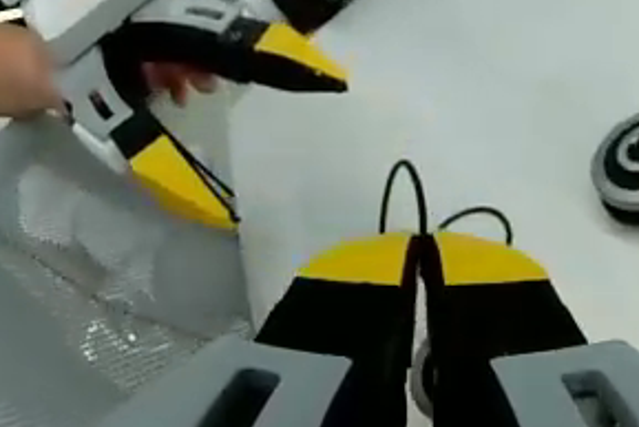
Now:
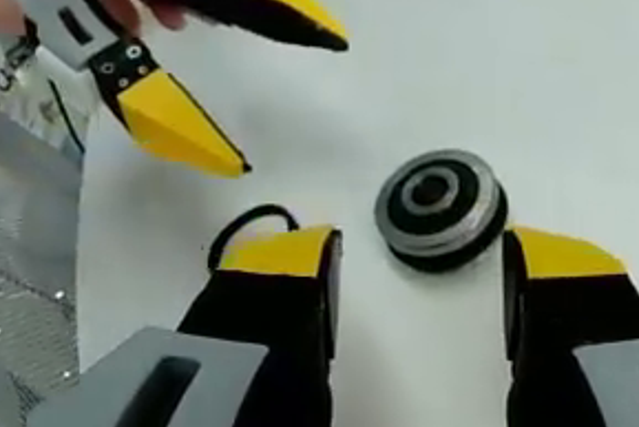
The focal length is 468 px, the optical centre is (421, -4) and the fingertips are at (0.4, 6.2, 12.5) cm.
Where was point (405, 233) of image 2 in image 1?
[619, 196]
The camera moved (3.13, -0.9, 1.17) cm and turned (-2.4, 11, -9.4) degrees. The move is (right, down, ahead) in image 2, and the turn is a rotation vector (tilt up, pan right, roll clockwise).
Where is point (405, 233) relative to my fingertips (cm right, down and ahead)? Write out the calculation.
Same point in image 1: (619, 196)
Lens distortion: too large to triangulate
Depth by eye ≈ 13.2 cm
Right of the camera ≈ -0.5 cm
Down from the camera ≈ 7.3 cm
Offset = (right, down, depth) - fingertips = (-0.5, 7.3, 13.2) - (0.4, 6.2, 12.5) = (-0.9, 1.1, 0.7) cm
Between the fingers? maybe
